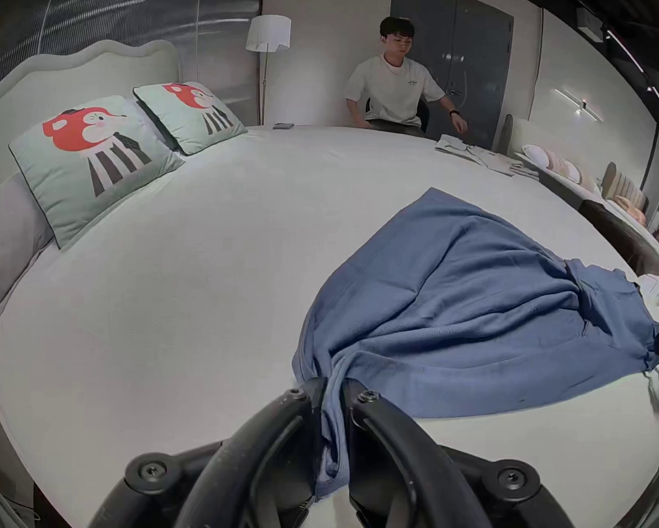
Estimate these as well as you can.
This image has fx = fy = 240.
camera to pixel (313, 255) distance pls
roughly 0.255 m
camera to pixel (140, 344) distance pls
roughly 0.161 m
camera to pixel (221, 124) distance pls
roughly 0.793 m
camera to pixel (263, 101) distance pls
roughly 2.164 m
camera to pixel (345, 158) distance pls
roughly 0.575 m
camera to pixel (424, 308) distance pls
roughly 0.186 m
